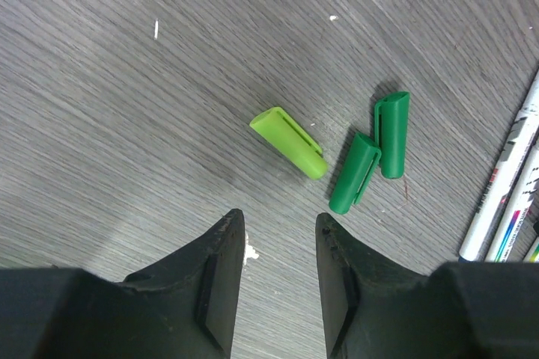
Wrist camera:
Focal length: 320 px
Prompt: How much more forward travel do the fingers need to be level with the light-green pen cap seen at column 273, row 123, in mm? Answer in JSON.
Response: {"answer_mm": 25}

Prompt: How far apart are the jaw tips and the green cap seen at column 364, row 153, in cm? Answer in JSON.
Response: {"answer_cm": 5.0}

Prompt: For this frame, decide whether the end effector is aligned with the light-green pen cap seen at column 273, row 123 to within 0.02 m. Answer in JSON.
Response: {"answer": false}

